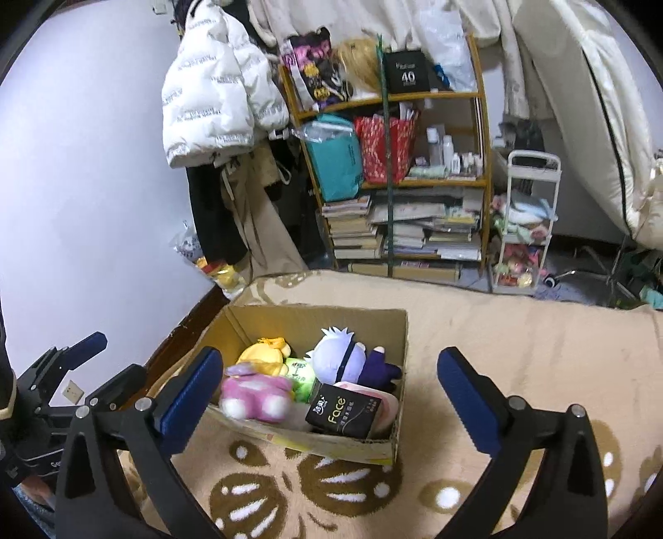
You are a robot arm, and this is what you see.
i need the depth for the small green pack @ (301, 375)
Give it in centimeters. approximately 30.8 cm
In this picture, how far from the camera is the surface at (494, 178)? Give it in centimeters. approximately 75.8 cm
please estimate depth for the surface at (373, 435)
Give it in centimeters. approximately 20.3 cm
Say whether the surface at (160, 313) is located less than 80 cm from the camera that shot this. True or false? false
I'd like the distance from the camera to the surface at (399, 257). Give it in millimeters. approximately 1079 mm
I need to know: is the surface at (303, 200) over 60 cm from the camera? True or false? true
